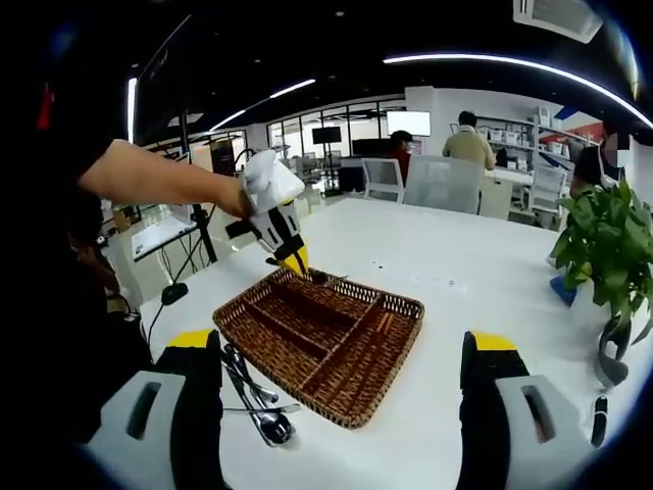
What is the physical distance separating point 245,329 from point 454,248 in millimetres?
670

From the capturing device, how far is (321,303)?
1.374 feet

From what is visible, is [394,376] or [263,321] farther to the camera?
[263,321]

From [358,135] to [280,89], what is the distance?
97.23 inches

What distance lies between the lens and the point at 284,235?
338mm

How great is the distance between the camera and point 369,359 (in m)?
0.321

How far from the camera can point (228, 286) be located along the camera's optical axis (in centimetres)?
55.9

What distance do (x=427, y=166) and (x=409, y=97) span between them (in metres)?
4.350

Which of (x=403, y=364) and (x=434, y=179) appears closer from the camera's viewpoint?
(x=403, y=364)

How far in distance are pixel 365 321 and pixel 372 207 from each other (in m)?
0.797

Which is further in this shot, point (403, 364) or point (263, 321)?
point (263, 321)

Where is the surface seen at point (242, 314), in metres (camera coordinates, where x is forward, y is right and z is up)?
(0.433, -0.217, -0.172)

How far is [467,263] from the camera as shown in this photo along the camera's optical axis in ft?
1.892

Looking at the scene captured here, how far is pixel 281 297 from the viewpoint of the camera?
1.591ft

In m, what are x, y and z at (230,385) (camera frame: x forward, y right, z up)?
(0.271, -0.184, -0.251)

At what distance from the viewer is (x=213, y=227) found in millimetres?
3557

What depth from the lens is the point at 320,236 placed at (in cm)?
81.8
